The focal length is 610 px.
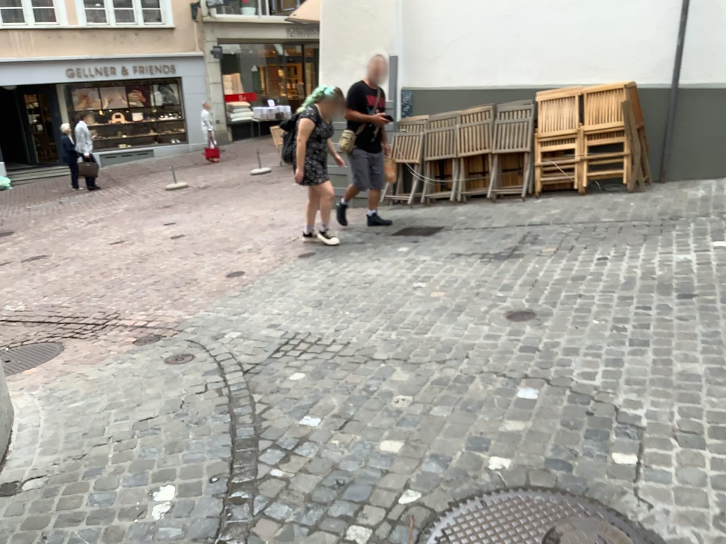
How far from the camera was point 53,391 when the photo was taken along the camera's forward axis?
131 inches

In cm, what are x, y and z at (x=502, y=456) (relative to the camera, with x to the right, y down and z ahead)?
(55, 70, 233)

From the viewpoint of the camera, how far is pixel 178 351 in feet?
12.6

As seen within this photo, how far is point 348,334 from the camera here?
378 cm

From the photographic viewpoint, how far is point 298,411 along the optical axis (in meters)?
2.87

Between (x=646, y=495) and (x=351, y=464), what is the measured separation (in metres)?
1.05

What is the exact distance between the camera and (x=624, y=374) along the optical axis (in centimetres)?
281

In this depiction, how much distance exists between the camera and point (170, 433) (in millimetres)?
2711

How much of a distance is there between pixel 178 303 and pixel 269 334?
1332mm

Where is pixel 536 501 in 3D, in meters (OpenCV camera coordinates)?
(0.60, 0.77, 2.06)

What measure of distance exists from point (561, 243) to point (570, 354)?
208 cm

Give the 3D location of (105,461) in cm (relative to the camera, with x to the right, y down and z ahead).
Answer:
(-103, 78, 249)

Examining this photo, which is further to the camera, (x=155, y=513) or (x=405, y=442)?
(x=405, y=442)

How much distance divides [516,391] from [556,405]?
21 centimetres

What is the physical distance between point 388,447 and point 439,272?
2442 mm

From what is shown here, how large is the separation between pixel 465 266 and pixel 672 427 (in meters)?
2.55

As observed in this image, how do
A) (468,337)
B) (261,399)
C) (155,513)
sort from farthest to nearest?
(468,337)
(261,399)
(155,513)

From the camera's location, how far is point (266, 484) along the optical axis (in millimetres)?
2318

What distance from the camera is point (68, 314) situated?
195 inches

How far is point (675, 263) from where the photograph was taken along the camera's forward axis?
4051mm

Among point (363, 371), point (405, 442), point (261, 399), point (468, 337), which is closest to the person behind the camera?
point (405, 442)
